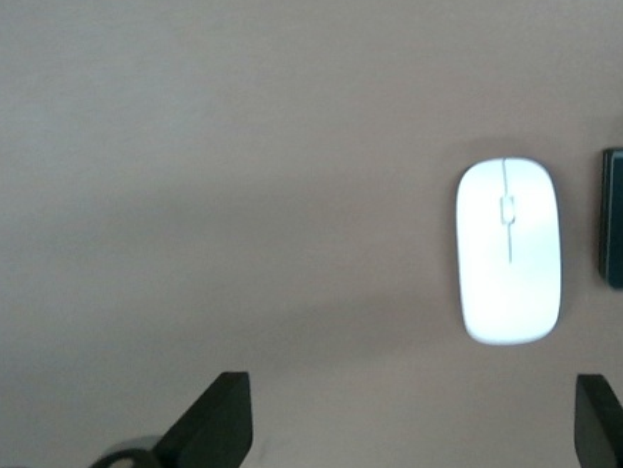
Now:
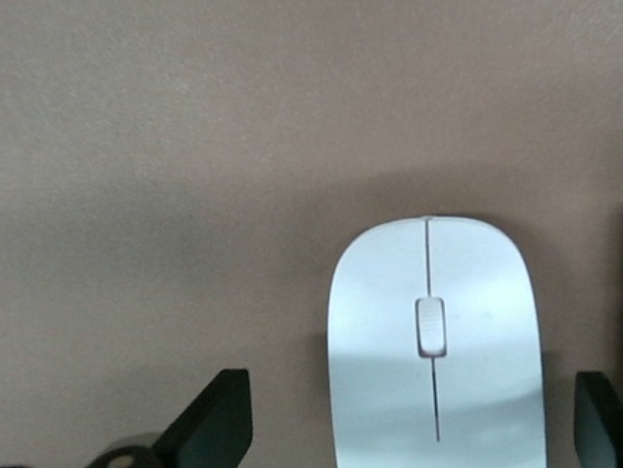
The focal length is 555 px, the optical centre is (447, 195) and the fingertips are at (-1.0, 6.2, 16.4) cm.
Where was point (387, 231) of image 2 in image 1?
[484, 165]
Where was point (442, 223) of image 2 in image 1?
[511, 160]
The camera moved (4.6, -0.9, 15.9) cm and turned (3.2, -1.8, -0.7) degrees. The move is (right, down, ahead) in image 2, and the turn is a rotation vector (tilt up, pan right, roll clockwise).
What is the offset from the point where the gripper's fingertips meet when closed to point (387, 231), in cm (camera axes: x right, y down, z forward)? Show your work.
Same point in image 1: (484, 165)
Lens distortion: small
Without the rotation = (484, 165) rotated by (-3.2, 1.8, 0.7) degrees = (502, 197)
Disparity in x = 502 - 387 = 115 px
Pixels from centre = 502 - 447 = 55 px
Depth = (focal length * move right - pixels from centre * move ahead) / disparity = (555 * 4.6 - 55 * 15.9) / 115 = (2553 - 874.5) / 115 = 1678.5 / 115 = 14.6 cm
Right of the camera = (x - centre x) * depth / focal length = (387 - 447) * 14.6 / 555 = -1.6 cm
Down from the camera = (y - centre y) * depth / focal length = (231 - 195) * 14.6 / 555 = 0.9 cm
Offset = (right, down, depth) - fingertips = (-1.6, 0.9, 14.6) - (-1.0, 6.2, 16.4) = (-0.6, -5.3, -1.8) cm
Is that point where the fingertips would close? no
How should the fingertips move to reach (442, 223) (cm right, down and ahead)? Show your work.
Same point in image 1: (511, 160)
Lens distortion: small
Without the rotation = (511, 160) rotated by (-3.2, 1.8, 0.7) degrees = (529, 192)
Disparity in x = 529 - 442 = 87 px
Pixels from centre = 529 - 447 = 82 px
Depth = (focal length * move right - pixels from centre * move ahead) / disparity = (555 * 4.6 - 82 * 15.9) / 87 = (2553 - 1303.8) / 87 = 1249.2 / 87 = 14.4 cm
Right of the camera = (x - centre x) * depth / focal length = (442 - 447) * 14.4 / 555 = -0.1 cm
Down from the camera = (y - centre y) * depth / focal length = (223 - 195) * 14.4 / 555 = 0.7 cm
Offset = (right, down, depth) - fingertips = (-0.1, 0.7, 14.4) - (-1.0, 6.2, 16.4) = (0.9, -5.5, -2.0) cm
Is that point where the fingertips would close? no
